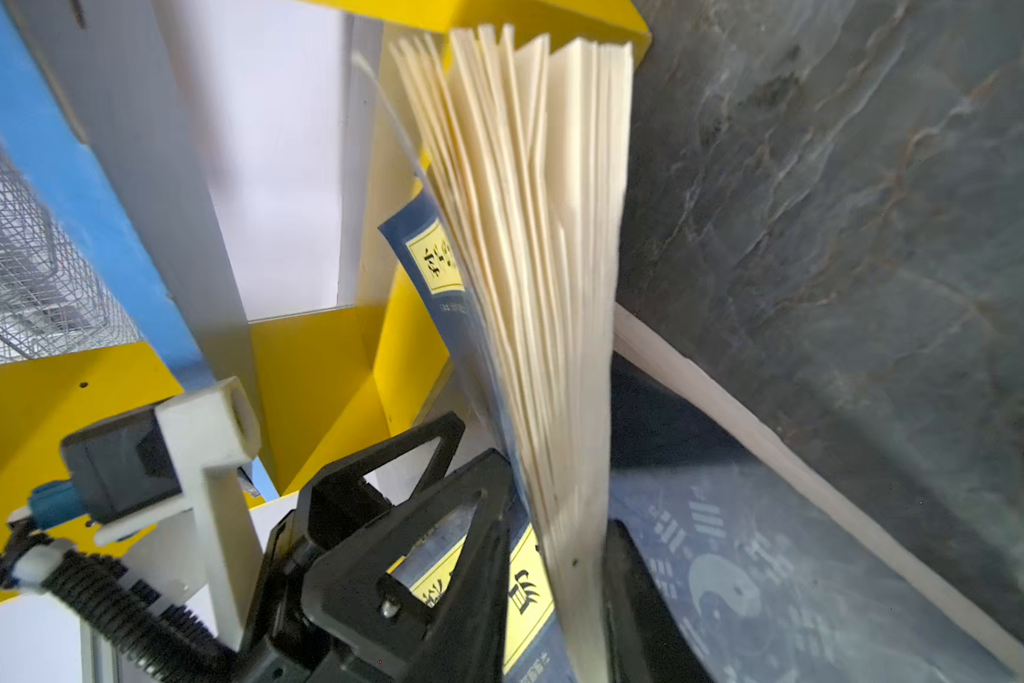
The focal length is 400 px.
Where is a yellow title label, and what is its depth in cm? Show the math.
Location: (431, 251)
Endpoints: (423, 231), (447, 291)
Size in pixels = √((447 - 423)² + (291 - 231)²) = 65 px
True size ≈ 2.5 cm
Depth = focal length × true size / size in pixels = 400 × 2.5 / 65 = 15.4 cm
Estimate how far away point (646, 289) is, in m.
0.139
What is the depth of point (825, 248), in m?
0.093
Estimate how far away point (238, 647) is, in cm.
13.5
